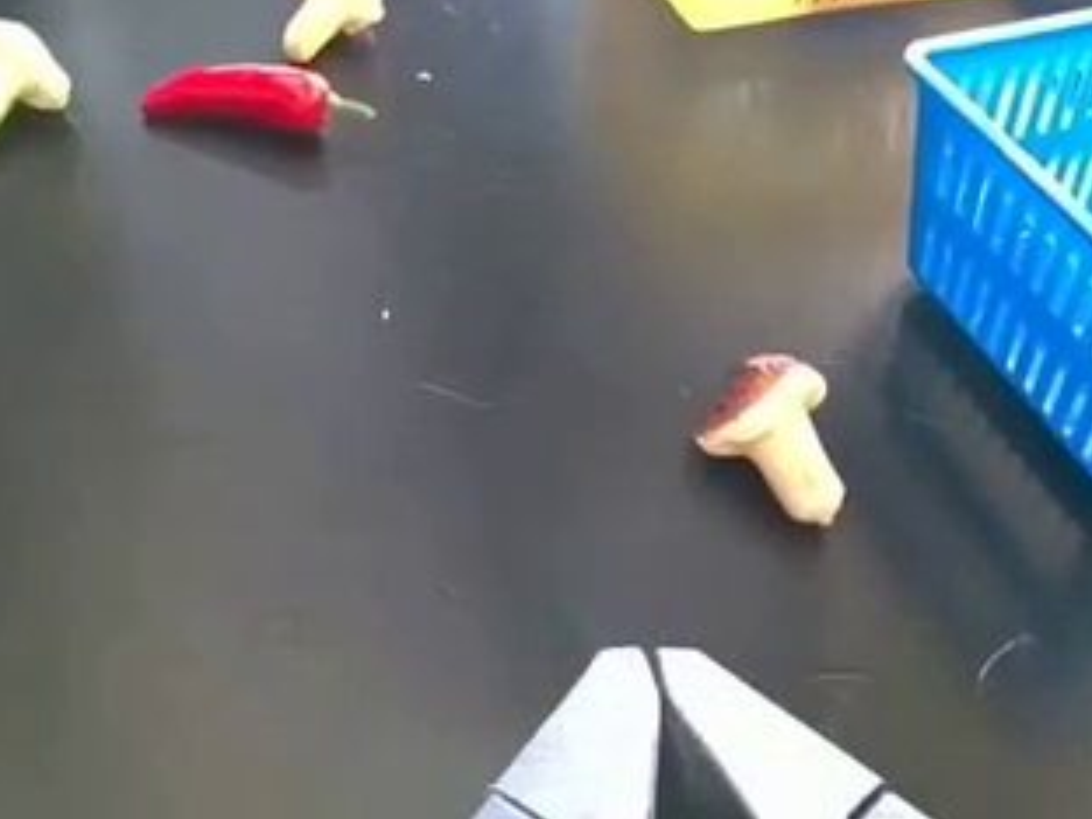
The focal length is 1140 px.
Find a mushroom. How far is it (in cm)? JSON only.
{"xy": [778, 428], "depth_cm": 23.4}
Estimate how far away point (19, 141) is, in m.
0.304
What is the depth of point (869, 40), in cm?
36.4
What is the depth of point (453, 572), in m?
0.226
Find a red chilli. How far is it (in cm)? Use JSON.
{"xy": [250, 99], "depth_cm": 30.7}
